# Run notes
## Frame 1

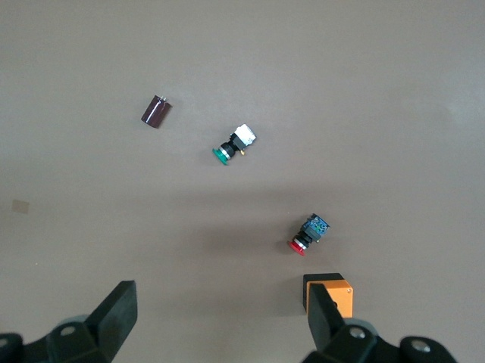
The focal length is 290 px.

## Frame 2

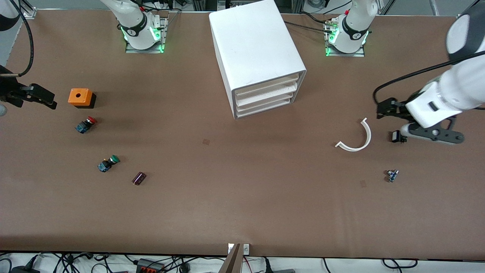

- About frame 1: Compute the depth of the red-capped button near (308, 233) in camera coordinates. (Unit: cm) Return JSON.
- {"answer_cm": 55.1}
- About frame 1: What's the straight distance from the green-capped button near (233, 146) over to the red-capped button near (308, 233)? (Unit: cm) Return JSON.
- {"answer_cm": 21.5}
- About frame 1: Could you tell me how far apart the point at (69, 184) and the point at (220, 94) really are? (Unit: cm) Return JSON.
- {"answer_cm": 33.3}
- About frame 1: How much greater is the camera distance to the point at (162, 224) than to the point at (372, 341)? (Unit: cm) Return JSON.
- {"answer_cm": 46.5}
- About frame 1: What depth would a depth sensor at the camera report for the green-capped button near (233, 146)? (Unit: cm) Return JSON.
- {"answer_cm": 52.9}
